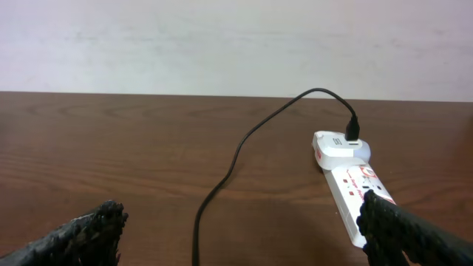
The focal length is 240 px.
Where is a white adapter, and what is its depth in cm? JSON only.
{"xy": [342, 155], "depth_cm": 32.5}
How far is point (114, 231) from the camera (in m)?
0.088
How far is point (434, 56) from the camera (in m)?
0.548
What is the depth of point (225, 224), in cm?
28.8
